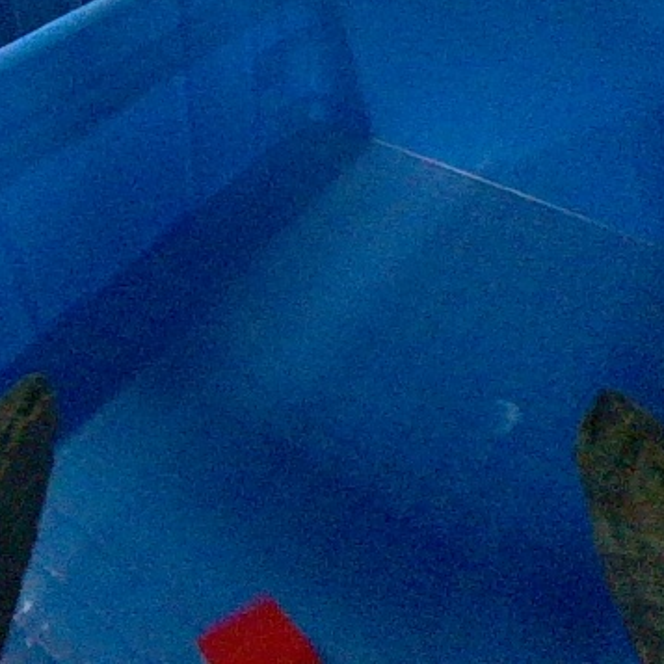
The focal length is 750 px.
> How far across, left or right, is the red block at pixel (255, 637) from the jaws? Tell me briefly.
It comes to 0.7 centimeters to the left.
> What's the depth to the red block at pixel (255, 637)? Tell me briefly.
Looks like 29.3 centimeters.
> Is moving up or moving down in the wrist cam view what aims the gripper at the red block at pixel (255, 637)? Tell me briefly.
Shift down.
